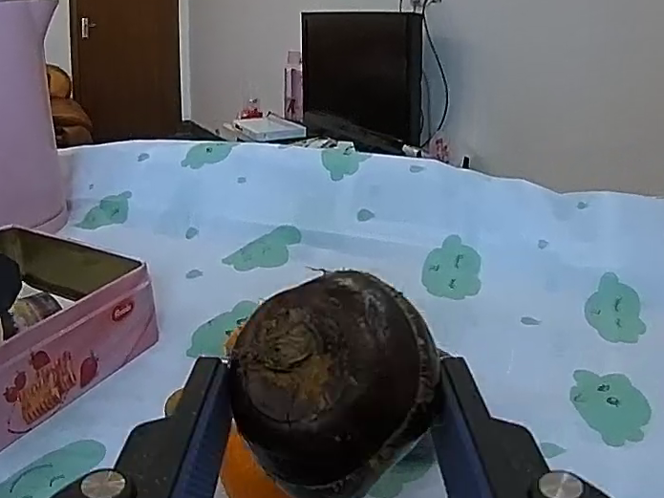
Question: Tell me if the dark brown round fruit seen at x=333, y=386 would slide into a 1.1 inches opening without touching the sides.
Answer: no

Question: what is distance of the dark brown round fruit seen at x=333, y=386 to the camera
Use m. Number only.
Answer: 0.101

